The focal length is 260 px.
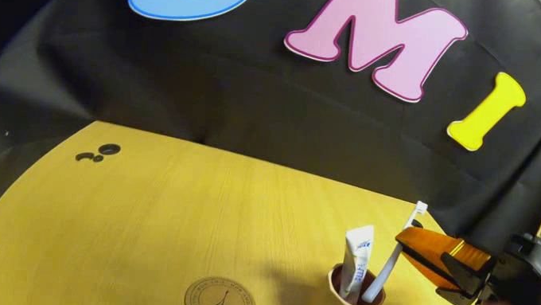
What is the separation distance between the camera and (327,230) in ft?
1.545

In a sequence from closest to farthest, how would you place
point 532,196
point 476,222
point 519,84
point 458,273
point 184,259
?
point 458,273
point 184,259
point 519,84
point 532,196
point 476,222

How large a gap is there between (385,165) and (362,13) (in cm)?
46.6

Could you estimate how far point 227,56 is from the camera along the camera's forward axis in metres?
0.512

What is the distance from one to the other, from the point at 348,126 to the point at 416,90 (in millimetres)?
200

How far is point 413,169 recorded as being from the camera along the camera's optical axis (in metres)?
0.664

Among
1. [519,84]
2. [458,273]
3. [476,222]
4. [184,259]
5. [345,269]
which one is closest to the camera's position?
[458,273]

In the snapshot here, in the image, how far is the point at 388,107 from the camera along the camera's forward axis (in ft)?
1.859

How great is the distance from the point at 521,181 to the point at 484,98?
436 millimetres

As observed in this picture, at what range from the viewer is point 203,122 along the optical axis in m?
0.617

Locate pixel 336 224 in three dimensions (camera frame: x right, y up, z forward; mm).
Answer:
(136, -170, 502)

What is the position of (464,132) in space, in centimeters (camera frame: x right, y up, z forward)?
(53.6, 9.7, 57.4)

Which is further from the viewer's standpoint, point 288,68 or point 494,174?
point 494,174

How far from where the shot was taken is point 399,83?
1.731 ft

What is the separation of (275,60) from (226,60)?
104 mm

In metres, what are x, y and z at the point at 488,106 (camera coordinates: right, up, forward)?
(0.581, 0.192, 0.516)

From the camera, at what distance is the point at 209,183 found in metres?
0.512

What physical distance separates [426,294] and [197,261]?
0.421 metres

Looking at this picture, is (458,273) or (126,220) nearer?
(458,273)

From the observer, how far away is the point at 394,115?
0.578 m

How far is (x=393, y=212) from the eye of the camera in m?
0.633

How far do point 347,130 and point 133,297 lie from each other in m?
0.582

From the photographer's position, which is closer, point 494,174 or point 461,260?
point 461,260
